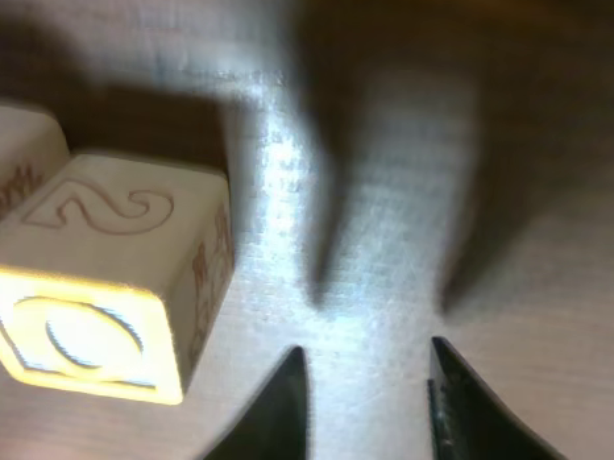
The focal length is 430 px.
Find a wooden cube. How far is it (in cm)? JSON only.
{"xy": [90, 282], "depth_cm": 5.5}
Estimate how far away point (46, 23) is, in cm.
6.5
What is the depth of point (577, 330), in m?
0.101
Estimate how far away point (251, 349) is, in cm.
11.5
